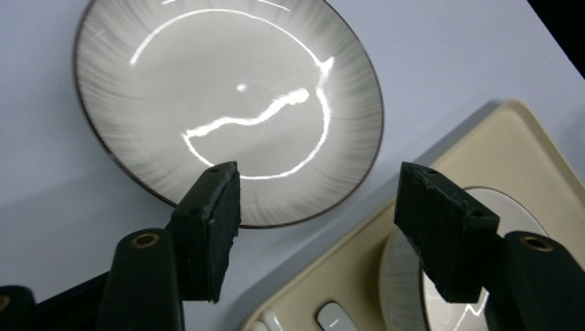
**Calculate the distance from the point at (577, 163) to the white plate seen at (228, 104). Use inches. A rough figure will do. (Use "none" if it's out of view.)**
16 in

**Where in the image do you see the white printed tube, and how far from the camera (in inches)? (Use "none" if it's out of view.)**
none

